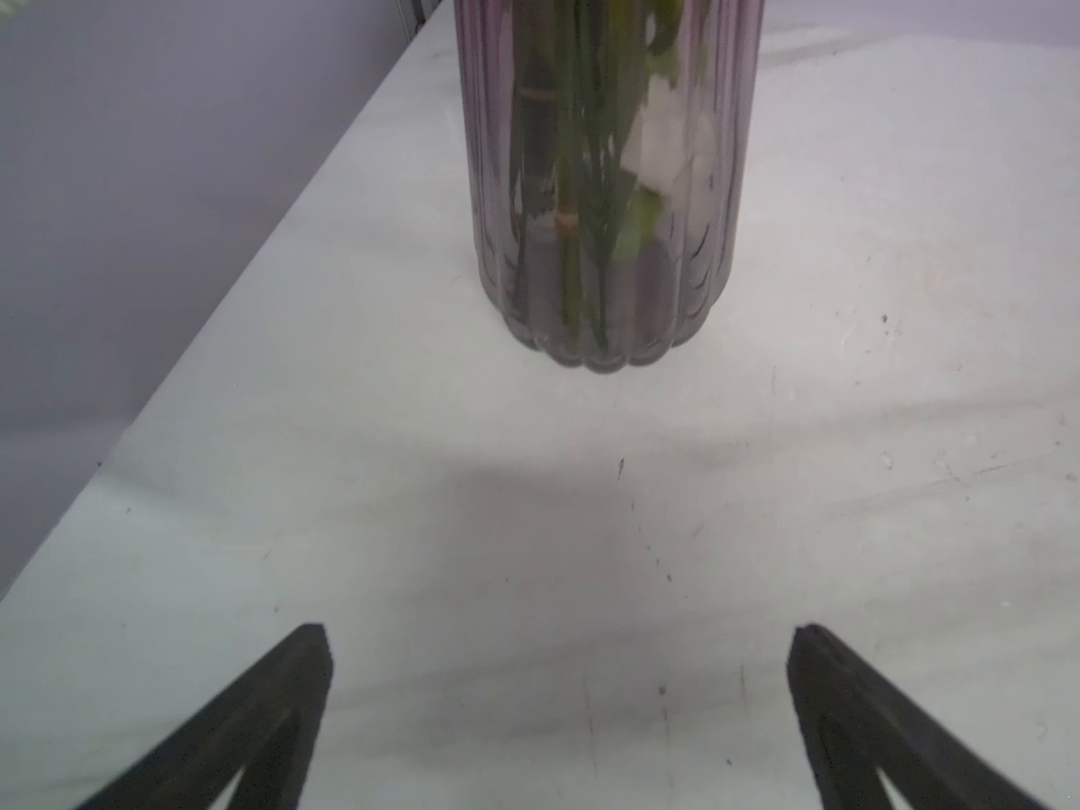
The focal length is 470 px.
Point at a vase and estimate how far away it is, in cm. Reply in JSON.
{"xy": [602, 192], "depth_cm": 12.7}
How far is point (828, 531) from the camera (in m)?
0.162
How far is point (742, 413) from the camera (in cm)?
18.4
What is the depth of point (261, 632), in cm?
16.0
